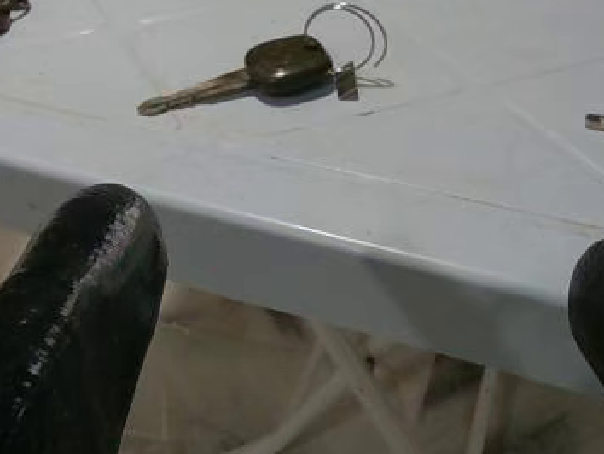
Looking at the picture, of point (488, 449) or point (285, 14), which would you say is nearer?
point (285, 14)

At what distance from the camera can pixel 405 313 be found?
0.717 feet

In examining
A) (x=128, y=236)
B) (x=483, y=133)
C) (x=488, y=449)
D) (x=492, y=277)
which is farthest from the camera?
(x=488, y=449)

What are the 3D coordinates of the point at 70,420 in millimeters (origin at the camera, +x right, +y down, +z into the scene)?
(-22, 19, 69)

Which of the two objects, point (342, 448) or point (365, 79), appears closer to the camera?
point (365, 79)

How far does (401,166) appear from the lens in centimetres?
23.8

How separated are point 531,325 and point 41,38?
9.79 inches

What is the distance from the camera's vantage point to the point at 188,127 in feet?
0.861

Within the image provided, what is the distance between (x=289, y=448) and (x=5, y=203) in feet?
2.437

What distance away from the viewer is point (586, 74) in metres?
0.272

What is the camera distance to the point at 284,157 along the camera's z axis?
245mm

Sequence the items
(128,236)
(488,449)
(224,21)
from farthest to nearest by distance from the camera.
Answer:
(488,449) > (224,21) > (128,236)

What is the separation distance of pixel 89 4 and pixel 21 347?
0.312m

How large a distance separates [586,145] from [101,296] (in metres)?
0.205

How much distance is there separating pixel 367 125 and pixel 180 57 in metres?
0.095

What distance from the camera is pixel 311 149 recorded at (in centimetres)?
24.7

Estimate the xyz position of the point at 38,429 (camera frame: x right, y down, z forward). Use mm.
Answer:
(-23, 18, 63)

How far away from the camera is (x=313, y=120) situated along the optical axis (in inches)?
10.24

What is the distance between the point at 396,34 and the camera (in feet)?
0.991

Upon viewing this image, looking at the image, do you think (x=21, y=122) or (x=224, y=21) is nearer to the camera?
(x=21, y=122)

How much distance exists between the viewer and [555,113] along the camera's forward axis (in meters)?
0.254

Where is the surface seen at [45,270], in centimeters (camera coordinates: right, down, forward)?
(-2.8, 0.5, 7.6)

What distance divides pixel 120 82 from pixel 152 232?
20.7 cm
